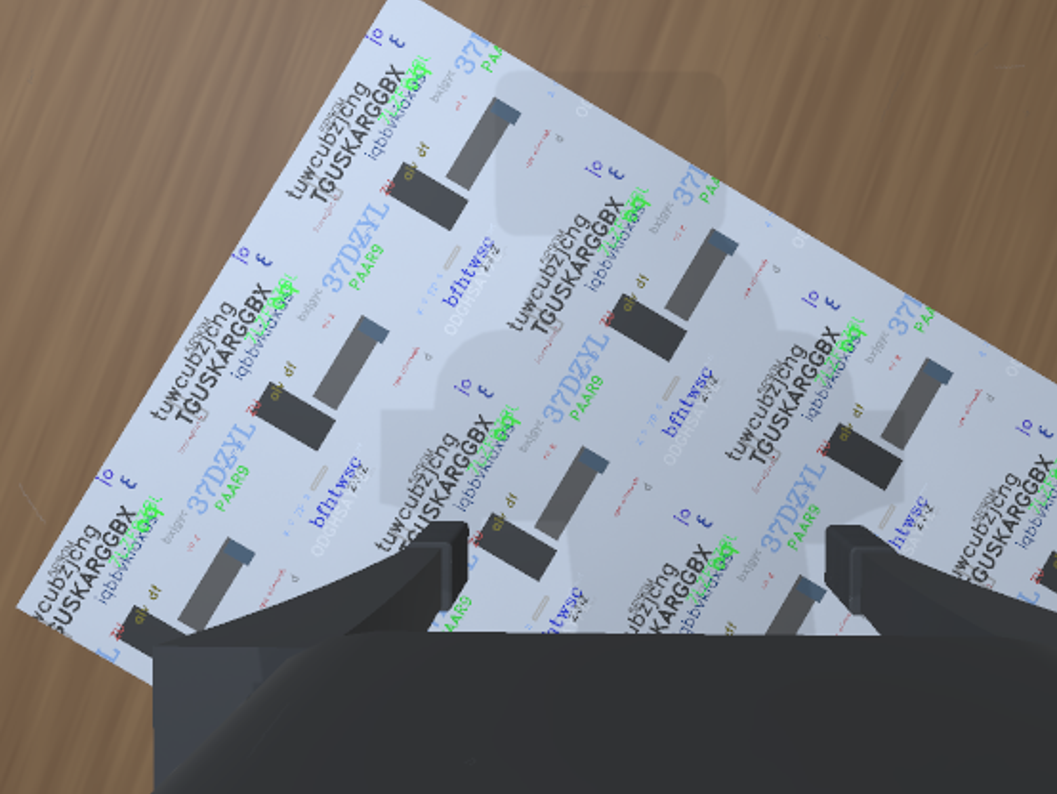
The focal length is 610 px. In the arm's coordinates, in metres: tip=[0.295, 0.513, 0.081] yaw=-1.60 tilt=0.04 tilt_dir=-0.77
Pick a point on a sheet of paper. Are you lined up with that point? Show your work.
Sheet of paper: pixel (584, 397)
Spot straight below the gripper: (641, 532)
Error right in the image ≈ -0.017 m
Error up in the image ≈ 0.040 m
Image right, in the arm's axes = (cos(yaw), sin(yaw)) = (cos(-1.60), sin(-1.60)) = (-0.029, -1.000)
Image up, in the arm's axes = (-sin(yaw), cos(yaw)) = (1.000, -0.029)
Move = error right × image right + error up × image up = -0.017 × (-0.029, -1.000) + 0.040 × (1.000, -0.029) = (0.040, 0.016) m
New position = tip + move = (0.295, 0.513) + (0.040, 0.016) = (0.335, 0.529) m
Length of the move = √(0.040² + 0.016²) = 0.043 m
Lined up (within 0.02 m)? 0.043 ≥ 0.02, so no
